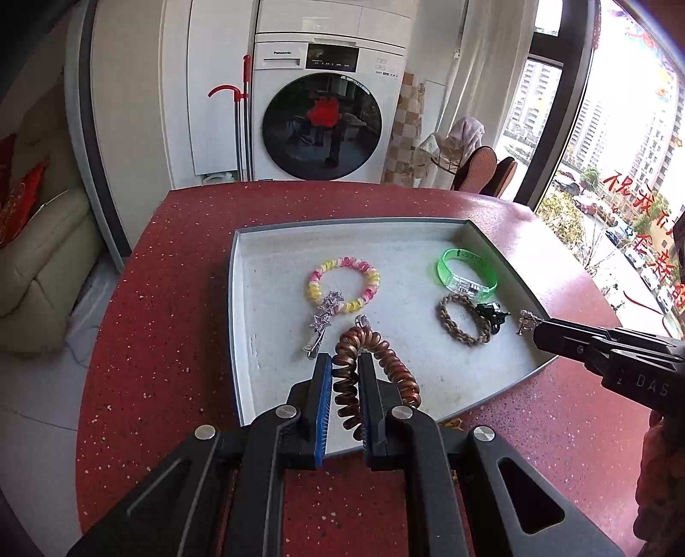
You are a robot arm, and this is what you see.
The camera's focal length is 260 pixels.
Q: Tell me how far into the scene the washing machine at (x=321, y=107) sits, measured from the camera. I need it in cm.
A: 85.2 centimetres
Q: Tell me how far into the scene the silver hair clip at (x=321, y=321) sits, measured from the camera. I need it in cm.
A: 20.8 centimetres
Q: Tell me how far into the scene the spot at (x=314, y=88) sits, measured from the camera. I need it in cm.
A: 78.1 centimetres
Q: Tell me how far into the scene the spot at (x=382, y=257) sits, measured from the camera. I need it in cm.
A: 28.5 centimetres
